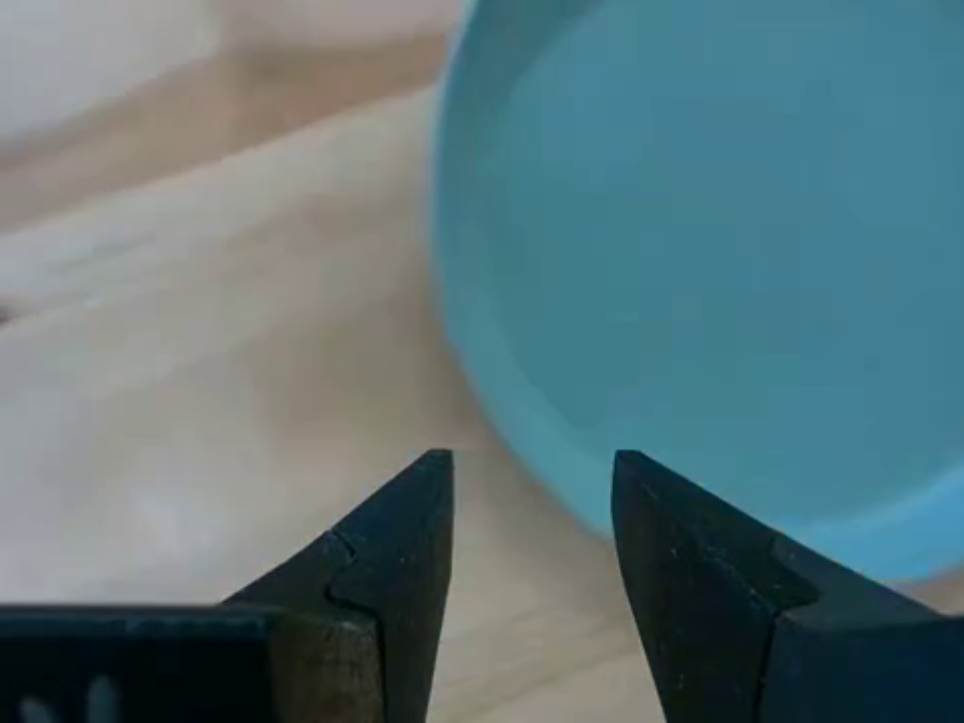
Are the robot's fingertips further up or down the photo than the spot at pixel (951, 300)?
In the photo, the robot's fingertips appear further down.
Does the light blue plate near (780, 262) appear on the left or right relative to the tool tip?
The answer is right.
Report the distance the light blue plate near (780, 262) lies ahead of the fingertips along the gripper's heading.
Roughly 2.8 in ahead of the tips.
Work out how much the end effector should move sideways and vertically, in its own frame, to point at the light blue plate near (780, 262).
It's 2.6 in right and 0.9 in up in the gripper's frame.
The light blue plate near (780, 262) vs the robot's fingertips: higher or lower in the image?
In the image, the light blue plate near (780, 262) appears higher than the robot's fingertips.
